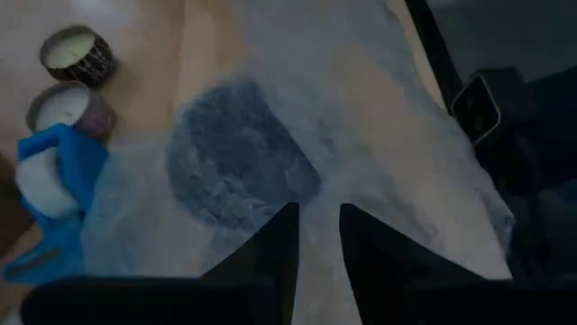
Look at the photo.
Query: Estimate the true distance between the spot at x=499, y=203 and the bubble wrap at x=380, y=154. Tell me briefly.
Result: Approximately 9.3 cm.
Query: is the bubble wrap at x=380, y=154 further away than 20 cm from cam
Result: yes
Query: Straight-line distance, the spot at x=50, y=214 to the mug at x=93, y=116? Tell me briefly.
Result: ~9.9 cm
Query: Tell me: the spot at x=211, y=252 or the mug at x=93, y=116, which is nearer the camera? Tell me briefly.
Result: the spot at x=211, y=252
